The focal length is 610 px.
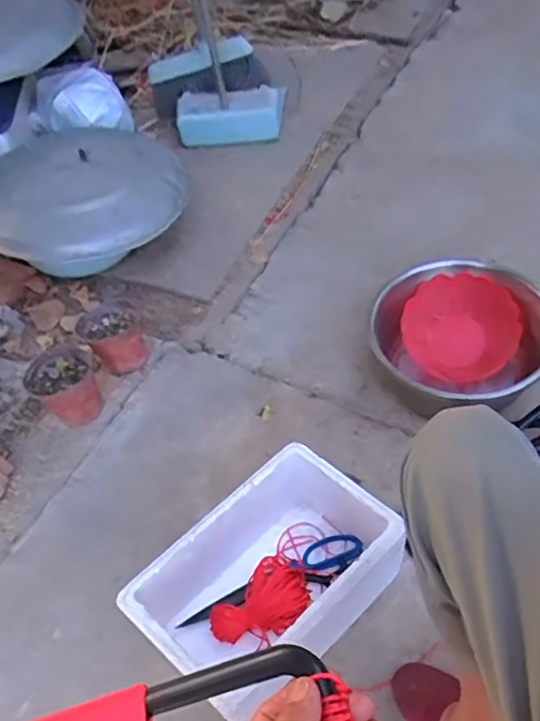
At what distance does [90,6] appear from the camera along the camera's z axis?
2.306 meters

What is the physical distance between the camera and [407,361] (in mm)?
1181

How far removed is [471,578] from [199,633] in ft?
1.688

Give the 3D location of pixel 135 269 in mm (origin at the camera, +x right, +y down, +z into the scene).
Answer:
(-290, -174, 1523)

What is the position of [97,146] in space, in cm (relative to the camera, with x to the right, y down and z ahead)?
(-35.4, -42.2, 153.1)

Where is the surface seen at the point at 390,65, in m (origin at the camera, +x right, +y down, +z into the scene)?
(0.364, -0.787, 1.981)

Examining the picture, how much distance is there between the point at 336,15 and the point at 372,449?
5.649 feet

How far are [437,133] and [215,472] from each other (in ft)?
3.325

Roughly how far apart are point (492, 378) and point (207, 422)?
529 millimetres

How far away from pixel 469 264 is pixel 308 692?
39.47 inches

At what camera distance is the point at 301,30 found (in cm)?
223.6

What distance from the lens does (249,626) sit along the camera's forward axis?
82.1cm

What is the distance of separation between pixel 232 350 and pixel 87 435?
0.323 metres

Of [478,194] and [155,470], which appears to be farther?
[478,194]

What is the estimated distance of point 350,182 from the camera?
5.108 ft

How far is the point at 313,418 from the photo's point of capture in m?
1.140

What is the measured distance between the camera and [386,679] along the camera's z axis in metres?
0.782

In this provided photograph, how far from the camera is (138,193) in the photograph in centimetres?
145.2

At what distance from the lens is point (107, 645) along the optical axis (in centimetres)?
85.1
